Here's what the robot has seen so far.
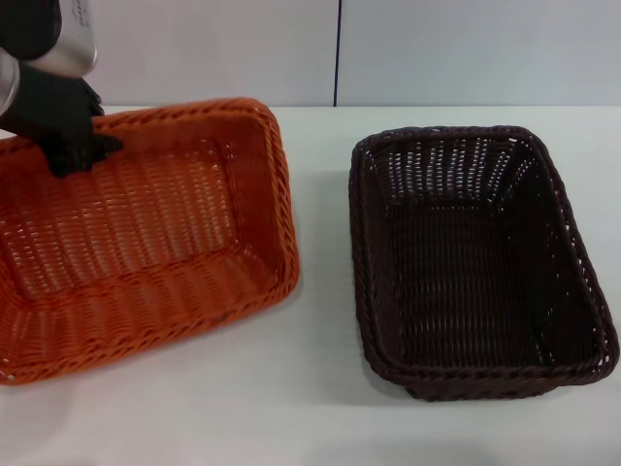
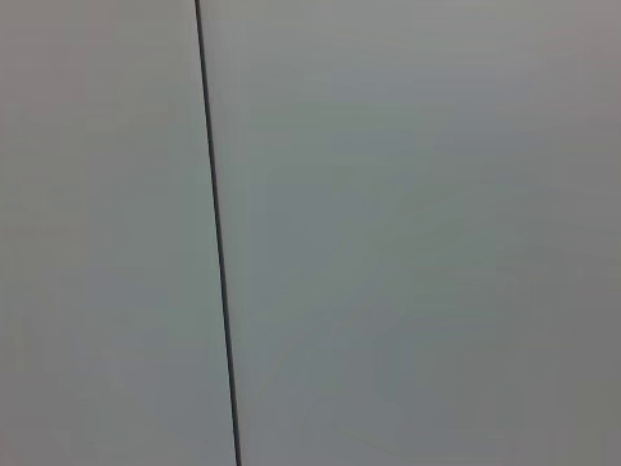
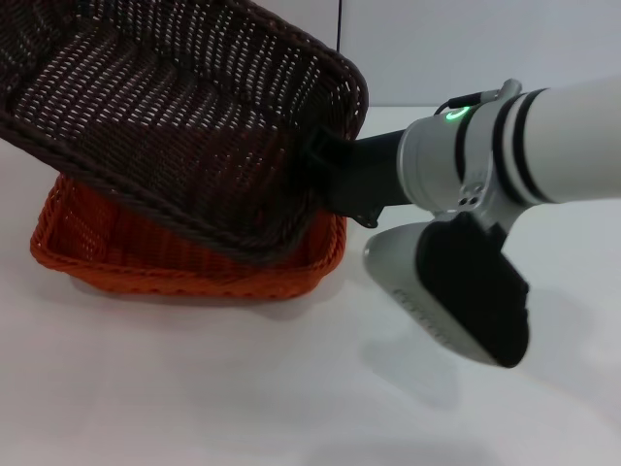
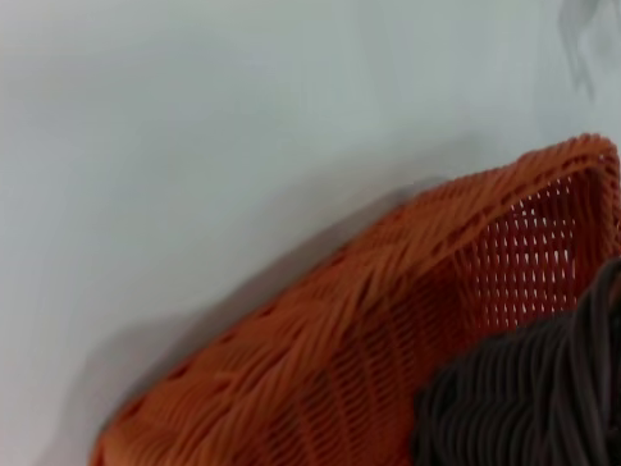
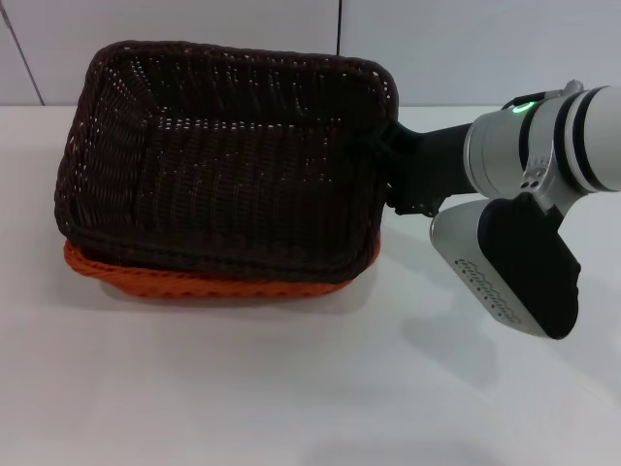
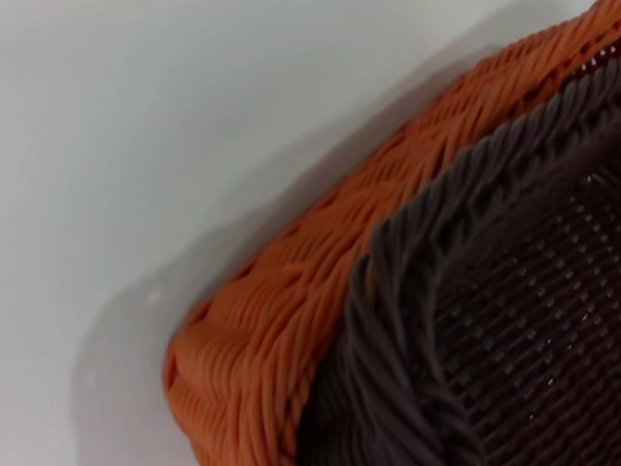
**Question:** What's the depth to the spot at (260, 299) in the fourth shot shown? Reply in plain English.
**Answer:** In camera coordinates, the spot at (260, 299) in the fourth shot shown has a depth of 33.6 cm.

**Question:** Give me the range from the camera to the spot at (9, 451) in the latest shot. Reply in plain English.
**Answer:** The spot at (9, 451) in the latest shot is at a depth of 24.6 cm.

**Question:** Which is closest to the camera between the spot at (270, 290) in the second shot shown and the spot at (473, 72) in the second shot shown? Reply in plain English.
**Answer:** Out of the spot at (270, 290) in the second shot shown and the spot at (473, 72) in the second shot shown, closest to the camera is the spot at (270, 290) in the second shot shown.

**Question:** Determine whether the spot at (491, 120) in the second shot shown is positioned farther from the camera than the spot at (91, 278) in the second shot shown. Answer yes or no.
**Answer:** yes

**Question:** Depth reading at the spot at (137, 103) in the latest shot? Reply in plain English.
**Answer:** Relative to the camera, the spot at (137, 103) in the latest shot sits at a depth of 25.9 cm.

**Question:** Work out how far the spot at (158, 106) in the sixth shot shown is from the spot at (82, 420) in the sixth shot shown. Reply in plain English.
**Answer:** Measured point to point, the spot at (158, 106) in the sixth shot shown and the spot at (82, 420) in the sixth shot shown are 10.8 cm apart.

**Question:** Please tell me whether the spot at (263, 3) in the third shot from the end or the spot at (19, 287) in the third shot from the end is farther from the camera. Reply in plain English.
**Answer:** From the camera's viewpoint, the farther of the spot at (263, 3) in the third shot from the end and the spot at (19, 287) in the third shot from the end is the spot at (263, 3) in the third shot from the end.

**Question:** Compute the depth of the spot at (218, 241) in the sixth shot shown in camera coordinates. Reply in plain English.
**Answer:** In camera coordinates, the spot at (218, 241) in the sixth shot shown has a depth of 29.2 cm.

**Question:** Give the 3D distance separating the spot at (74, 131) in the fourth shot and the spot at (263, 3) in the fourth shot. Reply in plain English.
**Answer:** As the crow flies, the spot at (74, 131) in the fourth shot to the spot at (263, 3) in the fourth shot is 9.7 cm.

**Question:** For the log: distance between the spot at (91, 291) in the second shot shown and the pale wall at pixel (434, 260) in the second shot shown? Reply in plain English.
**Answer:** Taking depth into account, the spot at (91, 291) in the second shot shown and the pale wall at pixel (434, 260) in the second shot shown are 24.5 cm apart.

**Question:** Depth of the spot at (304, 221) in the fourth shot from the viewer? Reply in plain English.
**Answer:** The spot at (304, 221) in the fourth shot lies at roughly 34.9 cm from the camera.

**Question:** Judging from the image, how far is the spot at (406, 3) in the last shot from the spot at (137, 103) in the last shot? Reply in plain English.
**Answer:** The straight-line distance between the spot at (406, 3) in the last shot and the spot at (137, 103) in the last shot is 14.7 cm.

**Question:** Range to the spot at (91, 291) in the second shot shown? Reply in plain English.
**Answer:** From where the picture was taken, the spot at (91, 291) in the second shot shown is about 49.5 cm away.

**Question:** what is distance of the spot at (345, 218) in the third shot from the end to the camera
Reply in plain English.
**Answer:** Relative to the camera, the spot at (345, 218) in the third shot from the end sits at a depth of 37.1 cm.

